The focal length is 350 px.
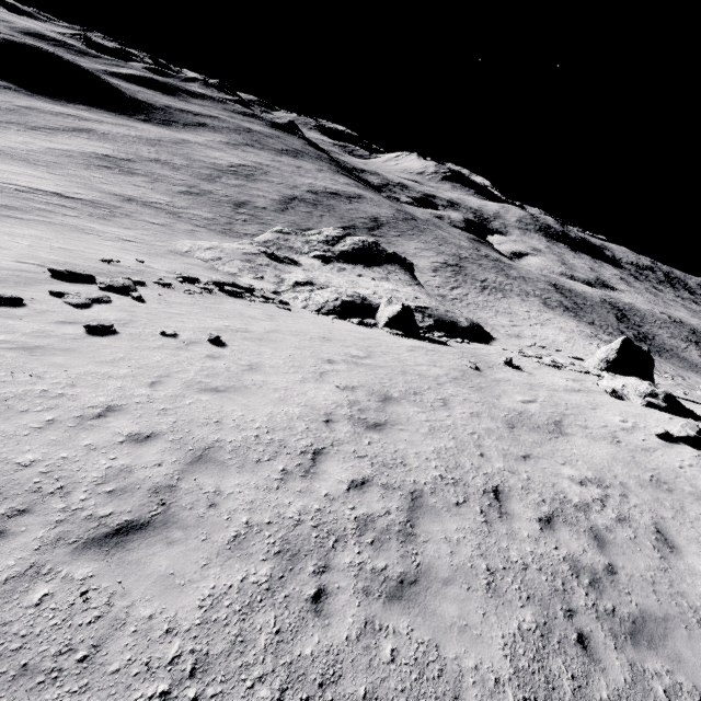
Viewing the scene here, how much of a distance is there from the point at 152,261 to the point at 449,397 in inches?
809

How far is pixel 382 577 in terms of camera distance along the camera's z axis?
17.4 ft

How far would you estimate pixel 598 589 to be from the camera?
20.5 ft

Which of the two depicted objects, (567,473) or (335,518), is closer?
(335,518)

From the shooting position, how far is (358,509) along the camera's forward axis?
6.33 metres

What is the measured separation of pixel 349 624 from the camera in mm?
4590

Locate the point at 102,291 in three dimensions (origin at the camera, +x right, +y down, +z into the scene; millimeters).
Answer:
(-9539, -2253, 13477)

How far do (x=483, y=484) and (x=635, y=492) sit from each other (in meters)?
4.89

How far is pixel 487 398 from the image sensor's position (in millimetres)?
12828

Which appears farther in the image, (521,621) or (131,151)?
(131,151)

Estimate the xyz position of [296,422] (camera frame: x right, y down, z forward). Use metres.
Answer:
(-1.27, 1.68, 8.19)

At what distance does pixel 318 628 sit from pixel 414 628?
4.48 feet

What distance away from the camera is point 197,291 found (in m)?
17.8

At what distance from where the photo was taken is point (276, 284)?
87.8 feet

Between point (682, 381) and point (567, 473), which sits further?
point (682, 381)

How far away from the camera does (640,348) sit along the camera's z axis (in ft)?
68.8

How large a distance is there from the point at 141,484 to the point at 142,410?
6.55 feet

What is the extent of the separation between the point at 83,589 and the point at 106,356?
602cm

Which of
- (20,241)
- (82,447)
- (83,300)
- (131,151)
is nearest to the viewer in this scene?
(82,447)

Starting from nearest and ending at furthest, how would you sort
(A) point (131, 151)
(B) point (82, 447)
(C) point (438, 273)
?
(B) point (82, 447)
(C) point (438, 273)
(A) point (131, 151)

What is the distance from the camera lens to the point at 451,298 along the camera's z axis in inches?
1986

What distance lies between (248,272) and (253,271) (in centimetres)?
51

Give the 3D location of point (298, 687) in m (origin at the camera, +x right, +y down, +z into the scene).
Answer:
(-0.58, 3.72, 3.88)
